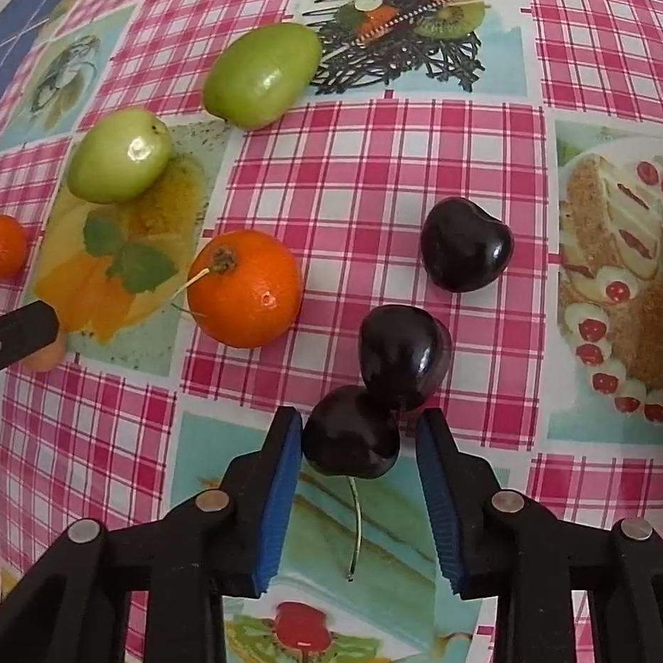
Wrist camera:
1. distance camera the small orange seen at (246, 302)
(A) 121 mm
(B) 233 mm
A
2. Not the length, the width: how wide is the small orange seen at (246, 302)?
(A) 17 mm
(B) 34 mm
B
